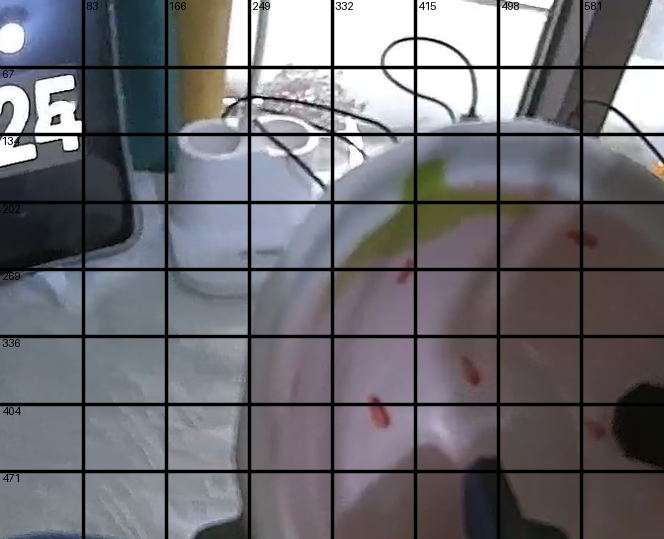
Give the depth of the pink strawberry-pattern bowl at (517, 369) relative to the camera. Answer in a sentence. The picture puts the pink strawberry-pattern bowl at (517, 369) at a depth of 14.6 cm.
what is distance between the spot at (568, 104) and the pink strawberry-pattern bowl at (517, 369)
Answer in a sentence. The pink strawberry-pattern bowl at (517, 369) lies at a distance from the spot at (568, 104) of about 48.8 cm.
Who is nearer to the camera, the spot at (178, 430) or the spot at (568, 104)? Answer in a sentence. Between the spot at (178, 430) and the spot at (568, 104), the one that comes first in depth is the spot at (178, 430).
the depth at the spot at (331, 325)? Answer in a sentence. The spot at (331, 325) appears at a camera distance of 11.7 cm.
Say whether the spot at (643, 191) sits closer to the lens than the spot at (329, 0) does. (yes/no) yes
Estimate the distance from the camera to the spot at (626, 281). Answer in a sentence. Looking through the camera, the spot at (626, 281) is about 13.4 cm away.
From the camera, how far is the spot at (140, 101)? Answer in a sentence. From where the picture was taken, the spot at (140, 101) is about 39.0 cm away.
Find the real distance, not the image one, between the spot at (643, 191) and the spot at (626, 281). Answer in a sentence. distance from the spot at (643, 191) to the spot at (626, 281) is roughly 2.3 cm
